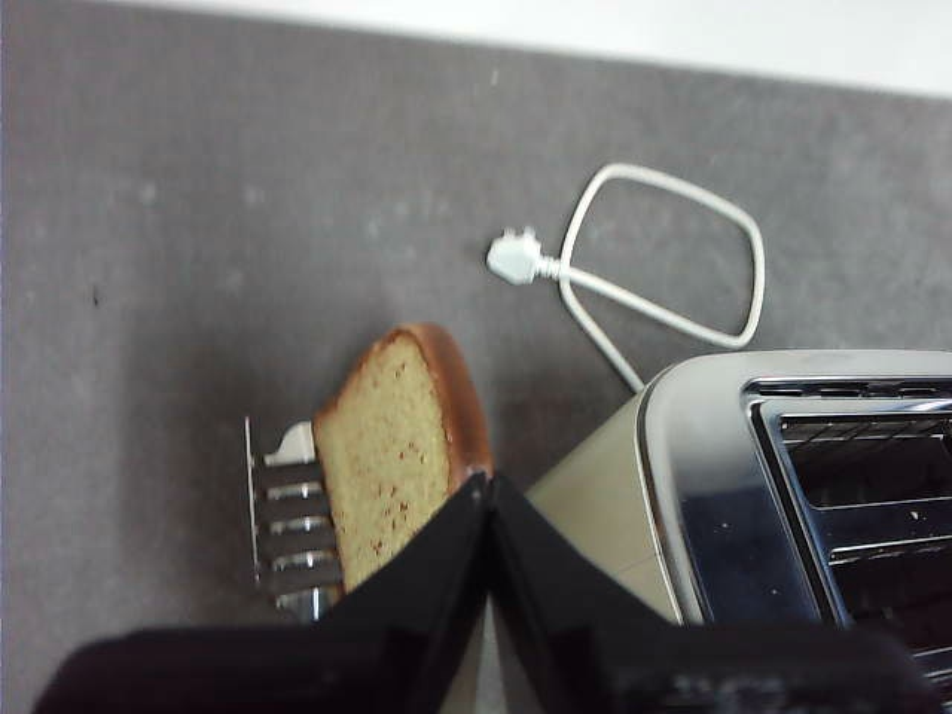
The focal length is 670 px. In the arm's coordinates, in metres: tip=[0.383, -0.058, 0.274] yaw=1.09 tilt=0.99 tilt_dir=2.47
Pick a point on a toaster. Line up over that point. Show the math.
Toaster: pixel (768, 487)
Spot straight below the gripper: (343, 695)
Gap right in the picture ≈ 0.127 m
Gap up in the picture ≈ 0.047 m
Picture right, in the arm's axes = (cos(yaw), sin(yaw)) = (cos(1.09), sin(1.09)) = (0.462, 0.887)
Picture up, in the arm's axes = (-sin(yaw), cos(yaw)) = (-0.887, 0.462)
Move = gap right × picture right + gap up × picture up = 0.127 × (0.462, 0.887) + 0.047 × (-0.887, 0.462) = (0.017, 0.134) m
New position = tip + move = (0.383, -0.058) + (0.017, 0.134) = (0.400, 0.076) m
Distance to move = √(0.017² + 0.134²) = 0.135 m
Lined up before moving (within 0.02 m)? 0.135 ≥ 0.02, so no
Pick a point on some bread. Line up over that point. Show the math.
Bread: pixel (402, 435)
Spot straight below the gripper: (343, 695)
Gap right in the picture ≈ 0.003 m
Gap up in the picture ≈ 0.087 m
Picture right, in the arm's axes = (cos(yaw), sin(yaw)) = (cos(1.09), sin(1.09)) = (0.462, 0.887)
Picture up, in the arm's axes = (-sin(yaw), cos(yaw)) = (-0.887, 0.462)
Move = gap right × picture right + gap up × picture up = 0.003 × (0.462, 0.887) + 0.087 × (-0.887, 0.462) = (-0.076, 0.043) m
New position = tip + move = (0.383, -0.058) + (-0.076, 0.043) = (0.307, -0.015) m
Distance to move = √((-0.076)² + 0.043²) = 0.087 m
Lined up before moving (within 0.02 m)? 0.087 ≥ 0.02, so no
